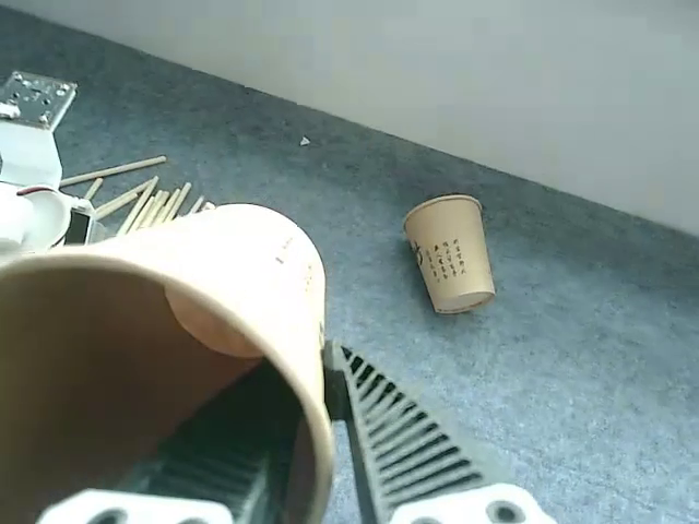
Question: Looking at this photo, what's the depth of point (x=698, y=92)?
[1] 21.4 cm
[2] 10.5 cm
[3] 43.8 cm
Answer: 3

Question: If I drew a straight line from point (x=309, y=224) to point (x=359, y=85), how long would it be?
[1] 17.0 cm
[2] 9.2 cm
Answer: 1

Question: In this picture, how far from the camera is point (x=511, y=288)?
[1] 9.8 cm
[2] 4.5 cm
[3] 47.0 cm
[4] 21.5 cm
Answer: 3

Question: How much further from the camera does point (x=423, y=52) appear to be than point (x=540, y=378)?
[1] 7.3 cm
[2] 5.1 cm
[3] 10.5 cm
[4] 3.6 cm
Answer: 1

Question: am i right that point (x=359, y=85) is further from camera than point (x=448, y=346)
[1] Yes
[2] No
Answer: 1

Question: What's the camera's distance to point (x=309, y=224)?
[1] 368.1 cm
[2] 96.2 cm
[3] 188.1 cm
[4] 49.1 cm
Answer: 4

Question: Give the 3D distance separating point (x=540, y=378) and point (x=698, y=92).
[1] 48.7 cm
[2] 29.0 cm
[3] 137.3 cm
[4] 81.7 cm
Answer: 2

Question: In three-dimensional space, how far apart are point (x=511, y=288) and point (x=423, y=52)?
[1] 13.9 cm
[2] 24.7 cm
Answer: 2

